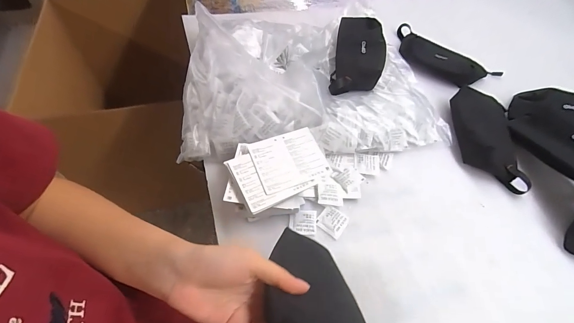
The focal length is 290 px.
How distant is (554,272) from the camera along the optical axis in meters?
0.420

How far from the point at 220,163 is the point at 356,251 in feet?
0.818

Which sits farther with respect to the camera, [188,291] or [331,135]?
[331,135]

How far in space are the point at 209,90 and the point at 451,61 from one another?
517 millimetres

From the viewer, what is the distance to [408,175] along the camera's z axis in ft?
1.616

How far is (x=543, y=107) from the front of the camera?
544 millimetres

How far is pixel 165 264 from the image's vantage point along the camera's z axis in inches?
9.93

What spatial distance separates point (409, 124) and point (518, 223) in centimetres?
22.5

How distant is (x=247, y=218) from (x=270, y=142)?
0.387 ft

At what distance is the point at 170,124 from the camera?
0.719 metres

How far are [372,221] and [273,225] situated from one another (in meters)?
0.149

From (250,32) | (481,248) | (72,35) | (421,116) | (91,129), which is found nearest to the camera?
(481,248)

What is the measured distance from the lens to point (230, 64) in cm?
50.7

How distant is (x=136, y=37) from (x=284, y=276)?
1.292m

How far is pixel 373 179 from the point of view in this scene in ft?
1.584

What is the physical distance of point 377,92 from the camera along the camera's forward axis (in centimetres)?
56.0

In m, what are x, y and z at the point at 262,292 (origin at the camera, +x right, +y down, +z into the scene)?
(-0.023, 0.123, 0.276)

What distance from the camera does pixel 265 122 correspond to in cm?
46.3

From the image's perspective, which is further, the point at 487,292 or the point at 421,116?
the point at 421,116

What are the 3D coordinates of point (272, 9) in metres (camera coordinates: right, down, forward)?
(-0.036, -0.391, 0.760)

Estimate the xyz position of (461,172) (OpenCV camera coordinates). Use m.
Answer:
(0.297, 0.019, 0.502)

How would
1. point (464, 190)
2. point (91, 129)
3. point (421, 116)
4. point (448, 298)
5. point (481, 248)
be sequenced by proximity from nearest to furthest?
point (448, 298) < point (481, 248) < point (464, 190) < point (421, 116) < point (91, 129)

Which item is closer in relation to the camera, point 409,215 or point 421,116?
point 409,215
